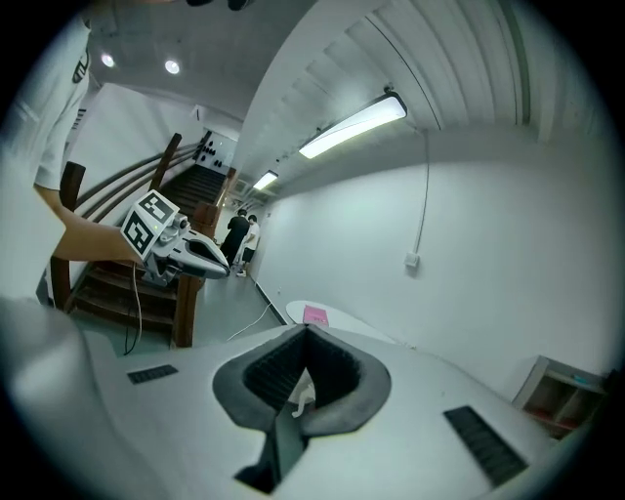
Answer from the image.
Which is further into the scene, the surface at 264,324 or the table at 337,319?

The surface at 264,324 lies farther out.

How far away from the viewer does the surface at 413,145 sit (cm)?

The depth is 109 centimeters.

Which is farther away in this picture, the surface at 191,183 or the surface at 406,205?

Probably the surface at 191,183.

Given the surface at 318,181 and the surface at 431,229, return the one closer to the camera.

The closer one is the surface at 431,229.

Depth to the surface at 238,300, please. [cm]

It's about 227 centimeters away.

